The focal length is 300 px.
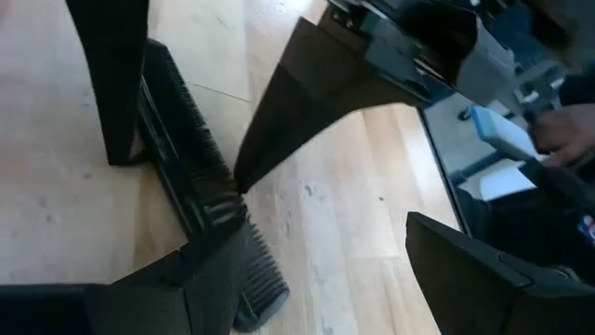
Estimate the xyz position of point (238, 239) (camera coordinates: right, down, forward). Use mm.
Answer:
(-18, 20, 88)

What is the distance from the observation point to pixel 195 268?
2.55 inches

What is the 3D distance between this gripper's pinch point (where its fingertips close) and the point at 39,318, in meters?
0.08

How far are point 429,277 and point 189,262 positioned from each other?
0.07 metres

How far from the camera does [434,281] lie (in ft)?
0.29

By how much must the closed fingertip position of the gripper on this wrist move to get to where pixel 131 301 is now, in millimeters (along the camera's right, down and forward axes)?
(-34, 0, -67)

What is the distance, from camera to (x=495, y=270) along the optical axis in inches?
2.55

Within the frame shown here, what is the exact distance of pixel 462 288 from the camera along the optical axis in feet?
0.25

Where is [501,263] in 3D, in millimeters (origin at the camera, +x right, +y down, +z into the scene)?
(46, 21, 68)

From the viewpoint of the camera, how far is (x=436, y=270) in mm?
86

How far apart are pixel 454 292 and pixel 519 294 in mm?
22

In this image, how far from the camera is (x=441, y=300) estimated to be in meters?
0.09

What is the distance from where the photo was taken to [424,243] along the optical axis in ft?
0.30

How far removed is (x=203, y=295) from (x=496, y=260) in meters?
0.07

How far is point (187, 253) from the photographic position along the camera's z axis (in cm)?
7.2

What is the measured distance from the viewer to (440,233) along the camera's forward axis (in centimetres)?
8.7

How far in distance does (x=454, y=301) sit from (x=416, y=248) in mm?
22

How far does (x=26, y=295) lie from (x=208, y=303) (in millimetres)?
40

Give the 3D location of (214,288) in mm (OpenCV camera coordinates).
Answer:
(-21, 28, 72)
